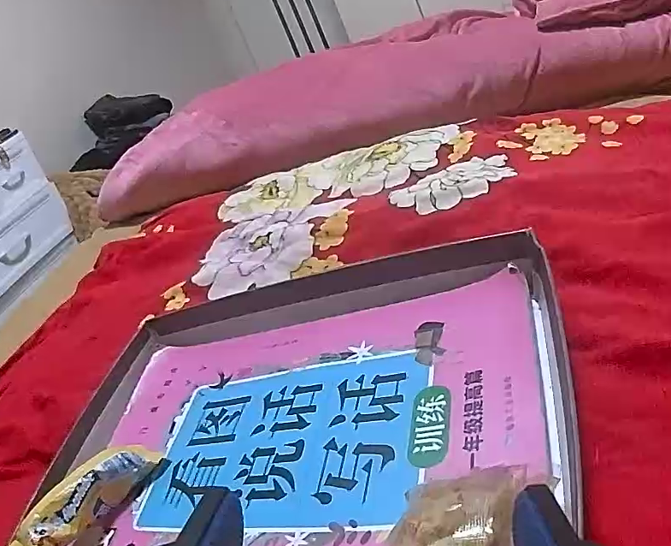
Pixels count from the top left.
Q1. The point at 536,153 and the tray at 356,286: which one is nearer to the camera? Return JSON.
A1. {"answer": "tray at 356,286"}

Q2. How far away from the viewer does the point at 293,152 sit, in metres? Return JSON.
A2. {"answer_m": 0.694}

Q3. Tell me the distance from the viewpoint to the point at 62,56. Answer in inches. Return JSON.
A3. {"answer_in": 83.3}

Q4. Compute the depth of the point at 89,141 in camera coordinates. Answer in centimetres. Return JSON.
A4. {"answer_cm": 223.7}

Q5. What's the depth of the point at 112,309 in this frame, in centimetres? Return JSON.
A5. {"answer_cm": 53.5}

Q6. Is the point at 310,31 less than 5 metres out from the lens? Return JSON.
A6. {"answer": true}

